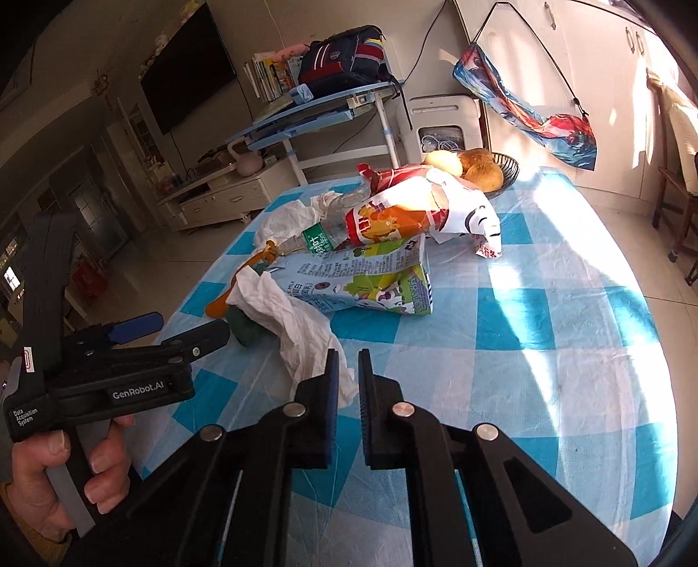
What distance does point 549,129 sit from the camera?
642mm

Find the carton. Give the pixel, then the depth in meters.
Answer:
[362,279], 0.180 meters

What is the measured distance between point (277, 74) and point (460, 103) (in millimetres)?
940

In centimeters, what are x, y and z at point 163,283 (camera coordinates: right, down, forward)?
(-130.8, -6.2, 156.2)

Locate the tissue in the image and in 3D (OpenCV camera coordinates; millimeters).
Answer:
(296, 323), at (-34, 20, 168)

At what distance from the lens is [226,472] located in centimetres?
5.7

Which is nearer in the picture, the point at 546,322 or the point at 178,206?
the point at 546,322

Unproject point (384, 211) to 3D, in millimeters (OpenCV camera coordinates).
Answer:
(27, -62, 199)

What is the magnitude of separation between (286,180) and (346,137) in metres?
0.436

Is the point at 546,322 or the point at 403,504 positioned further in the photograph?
the point at 546,322

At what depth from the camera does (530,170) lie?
0.287 m

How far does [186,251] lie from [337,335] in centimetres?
206.6

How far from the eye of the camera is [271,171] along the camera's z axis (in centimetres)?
135.7

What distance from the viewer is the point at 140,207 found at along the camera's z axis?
3150mm

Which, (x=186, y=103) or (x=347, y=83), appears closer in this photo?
(x=347, y=83)

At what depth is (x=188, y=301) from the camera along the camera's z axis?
0.993 ft

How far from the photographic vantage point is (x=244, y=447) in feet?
0.213

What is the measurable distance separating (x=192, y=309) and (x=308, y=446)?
11.21 inches

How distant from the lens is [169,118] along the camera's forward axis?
157.0 cm
